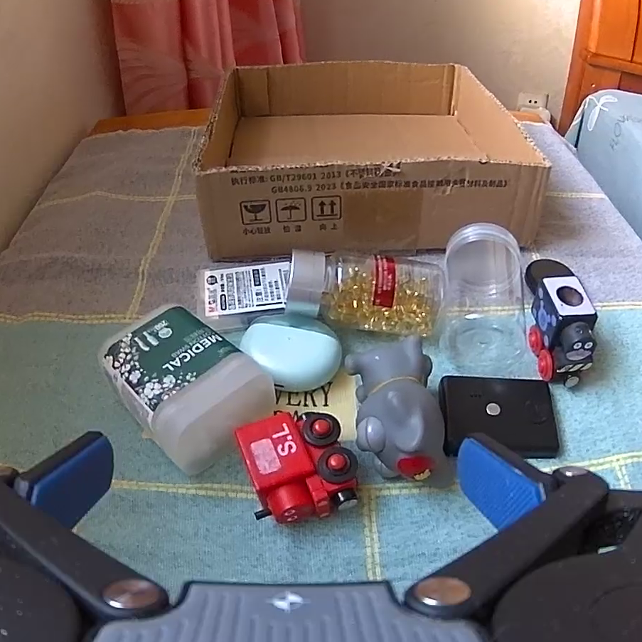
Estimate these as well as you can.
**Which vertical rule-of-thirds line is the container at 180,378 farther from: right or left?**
right

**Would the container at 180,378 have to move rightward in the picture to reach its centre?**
yes

